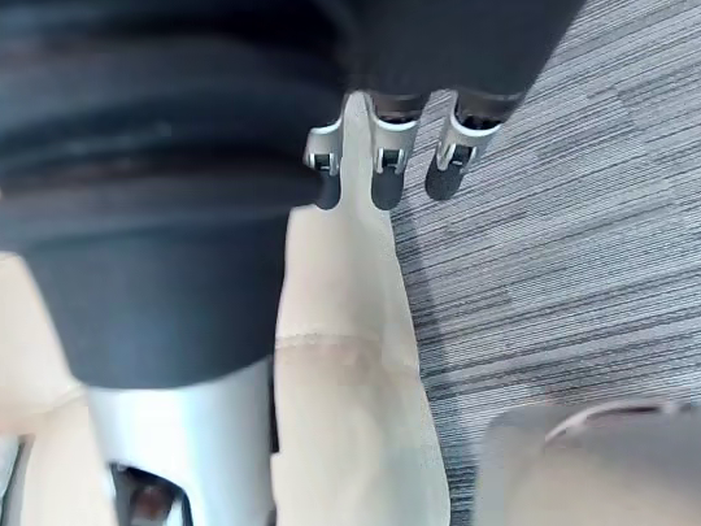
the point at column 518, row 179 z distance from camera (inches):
26.6
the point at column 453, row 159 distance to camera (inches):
6.4
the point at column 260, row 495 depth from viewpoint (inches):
2.4
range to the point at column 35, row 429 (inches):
14.1
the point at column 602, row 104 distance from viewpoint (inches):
26.3
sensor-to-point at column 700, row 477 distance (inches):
5.6
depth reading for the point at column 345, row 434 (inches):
10.8
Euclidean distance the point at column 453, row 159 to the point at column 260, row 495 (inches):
5.5
